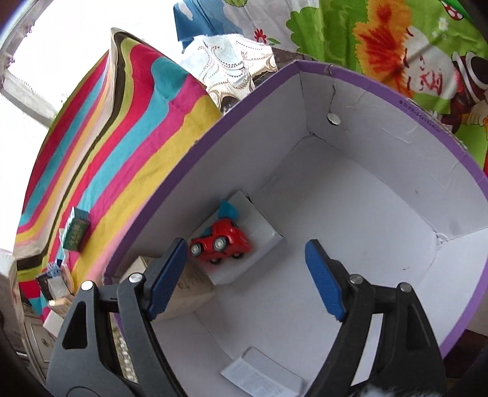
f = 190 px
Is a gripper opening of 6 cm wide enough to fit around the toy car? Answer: Yes
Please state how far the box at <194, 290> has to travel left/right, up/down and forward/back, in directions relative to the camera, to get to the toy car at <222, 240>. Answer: 3.6 cm right, then 6.3 cm up, then 2.0 cm back
